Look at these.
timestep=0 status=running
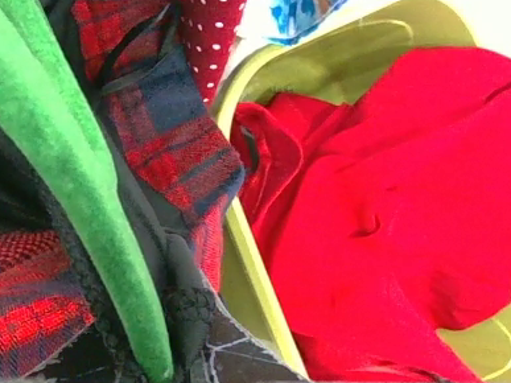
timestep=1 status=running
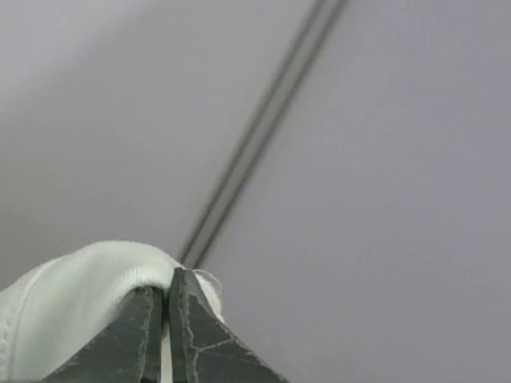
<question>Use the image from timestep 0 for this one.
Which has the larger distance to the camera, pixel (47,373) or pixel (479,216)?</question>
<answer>Pixel (479,216)</answer>
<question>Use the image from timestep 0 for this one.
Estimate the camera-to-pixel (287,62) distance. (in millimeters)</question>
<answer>535 mm</answer>
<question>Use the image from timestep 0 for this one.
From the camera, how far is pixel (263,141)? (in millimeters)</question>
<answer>405 mm</answer>
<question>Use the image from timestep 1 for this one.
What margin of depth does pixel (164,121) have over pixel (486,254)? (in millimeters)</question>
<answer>138 mm</answer>
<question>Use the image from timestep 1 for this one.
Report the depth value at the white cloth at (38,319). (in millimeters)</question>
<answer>144 mm</answer>
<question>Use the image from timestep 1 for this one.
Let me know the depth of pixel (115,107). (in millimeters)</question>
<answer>620 mm</answer>
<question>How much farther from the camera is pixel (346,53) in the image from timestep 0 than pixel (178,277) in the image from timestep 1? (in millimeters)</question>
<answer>412 mm</answer>
